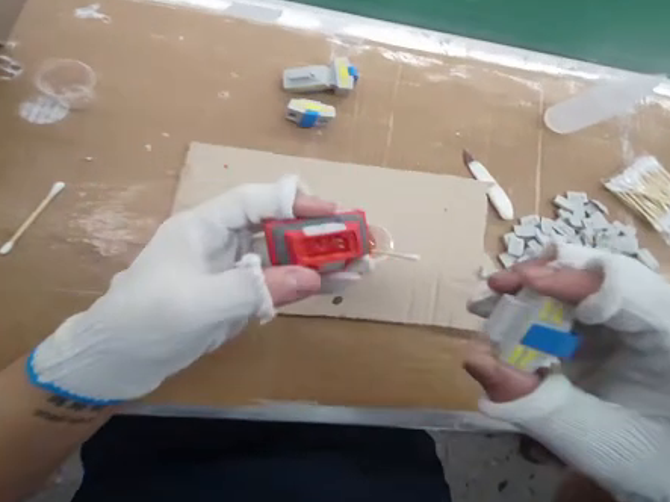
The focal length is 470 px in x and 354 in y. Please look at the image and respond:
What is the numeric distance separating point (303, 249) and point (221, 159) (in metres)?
0.17

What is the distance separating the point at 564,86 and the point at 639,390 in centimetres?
37.9

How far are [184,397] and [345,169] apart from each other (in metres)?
0.24

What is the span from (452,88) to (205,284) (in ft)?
1.06

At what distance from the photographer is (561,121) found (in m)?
0.41

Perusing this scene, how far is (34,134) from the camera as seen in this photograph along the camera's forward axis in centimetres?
31.8

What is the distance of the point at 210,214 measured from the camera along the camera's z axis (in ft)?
0.71

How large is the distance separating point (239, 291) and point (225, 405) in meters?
0.20

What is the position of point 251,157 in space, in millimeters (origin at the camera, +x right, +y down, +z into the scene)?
(-64, -94, 347)

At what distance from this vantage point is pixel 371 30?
0.38 m

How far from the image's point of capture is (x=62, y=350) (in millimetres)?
215

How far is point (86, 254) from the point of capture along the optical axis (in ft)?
1.07

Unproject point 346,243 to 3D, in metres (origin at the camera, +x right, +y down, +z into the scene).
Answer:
(0.005, -0.005, 0.216)

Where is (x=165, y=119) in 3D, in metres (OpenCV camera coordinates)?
(-0.129, -0.132, 0.339)

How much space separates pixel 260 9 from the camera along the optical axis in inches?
14.26

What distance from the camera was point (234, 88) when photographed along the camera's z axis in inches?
13.63

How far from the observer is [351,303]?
358mm
